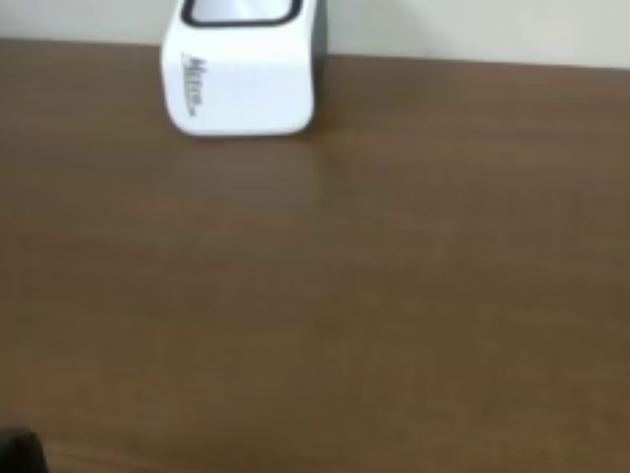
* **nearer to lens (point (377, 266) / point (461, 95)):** Point (377, 266).
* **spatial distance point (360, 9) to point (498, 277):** 12 inches.
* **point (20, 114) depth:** 24 inches.
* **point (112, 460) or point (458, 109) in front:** Point (112, 460).
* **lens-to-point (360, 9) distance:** 25 inches.
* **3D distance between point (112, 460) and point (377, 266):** 6 inches.
